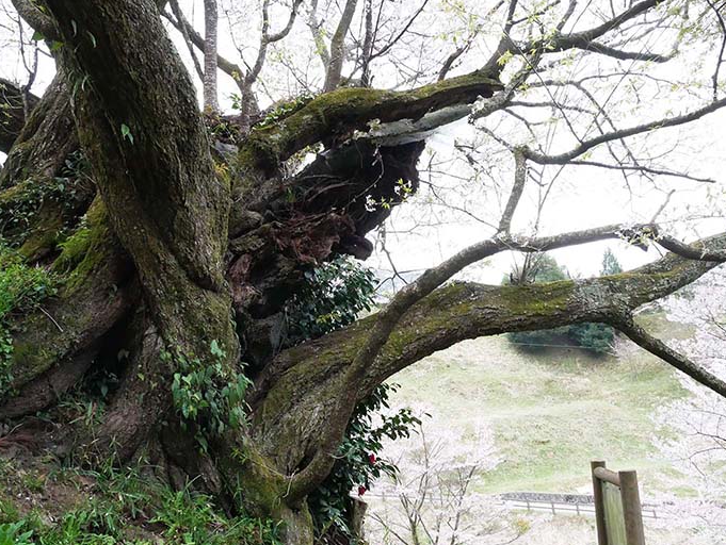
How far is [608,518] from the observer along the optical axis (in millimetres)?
3871

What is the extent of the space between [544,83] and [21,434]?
3.49m

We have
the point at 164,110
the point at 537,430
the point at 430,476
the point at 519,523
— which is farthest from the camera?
the point at 537,430

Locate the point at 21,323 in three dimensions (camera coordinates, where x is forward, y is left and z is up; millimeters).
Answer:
(2553, 1659, -248)

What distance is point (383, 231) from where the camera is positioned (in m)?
4.87

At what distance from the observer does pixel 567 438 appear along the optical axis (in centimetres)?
1459

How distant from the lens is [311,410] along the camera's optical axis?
119 inches

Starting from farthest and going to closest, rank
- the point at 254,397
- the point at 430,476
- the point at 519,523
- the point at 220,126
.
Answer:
the point at 519,523
the point at 430,476
the point at 220,126
the point at 254,397

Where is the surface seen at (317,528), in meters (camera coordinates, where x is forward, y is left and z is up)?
(3.48, 0.31, -1.76)

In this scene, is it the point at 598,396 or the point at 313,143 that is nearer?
the point at 313,143

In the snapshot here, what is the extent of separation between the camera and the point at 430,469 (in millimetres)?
8077

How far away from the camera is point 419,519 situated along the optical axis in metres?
8.00

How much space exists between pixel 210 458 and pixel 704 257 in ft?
9.48

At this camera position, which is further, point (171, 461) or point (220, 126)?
point (220, 126)

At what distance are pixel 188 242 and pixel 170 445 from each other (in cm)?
106

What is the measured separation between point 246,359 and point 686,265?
10.1 ft

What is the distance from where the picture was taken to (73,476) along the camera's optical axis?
90.4 inches

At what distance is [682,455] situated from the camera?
24.0 feet

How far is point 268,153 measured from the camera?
12.1ft

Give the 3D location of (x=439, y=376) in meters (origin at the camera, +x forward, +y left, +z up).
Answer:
(18.31, -2.78, -3.76)

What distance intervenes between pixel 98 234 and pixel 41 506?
57.0 inches

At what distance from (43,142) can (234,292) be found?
171 cm

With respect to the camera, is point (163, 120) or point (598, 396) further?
point (598, 396)
